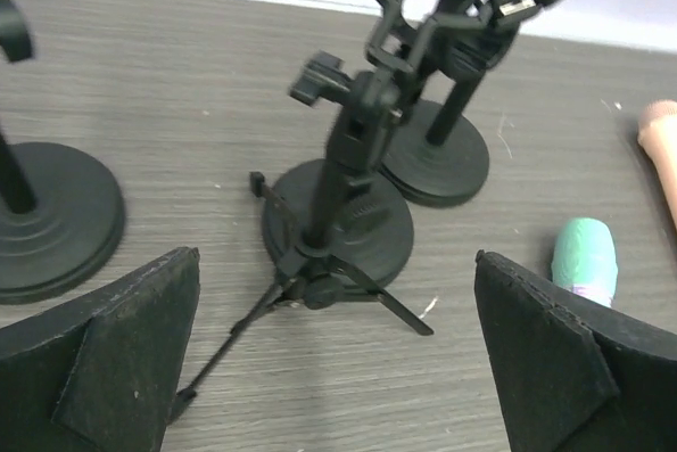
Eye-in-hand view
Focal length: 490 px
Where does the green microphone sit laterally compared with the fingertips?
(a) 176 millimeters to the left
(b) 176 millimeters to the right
b
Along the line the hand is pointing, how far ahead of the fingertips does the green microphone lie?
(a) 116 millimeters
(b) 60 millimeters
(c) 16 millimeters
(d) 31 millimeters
a
